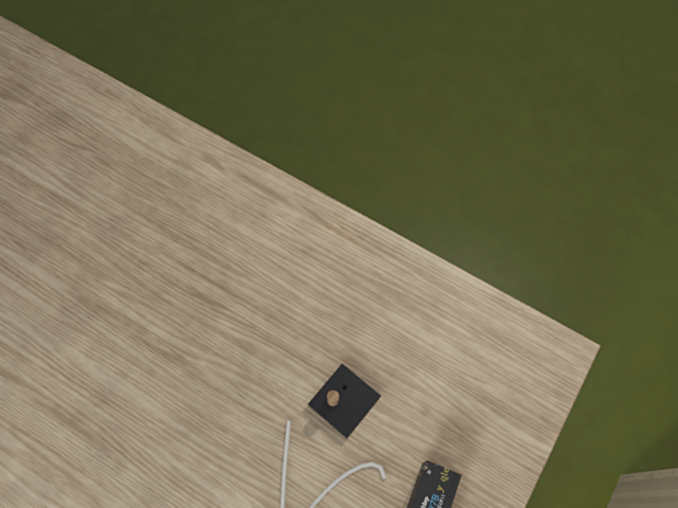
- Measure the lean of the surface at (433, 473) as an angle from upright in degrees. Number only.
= 90
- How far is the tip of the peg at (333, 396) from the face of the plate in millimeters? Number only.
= 31
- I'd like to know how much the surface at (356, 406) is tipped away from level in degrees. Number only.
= 0
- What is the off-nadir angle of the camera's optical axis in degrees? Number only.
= 22
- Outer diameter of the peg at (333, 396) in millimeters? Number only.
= 16
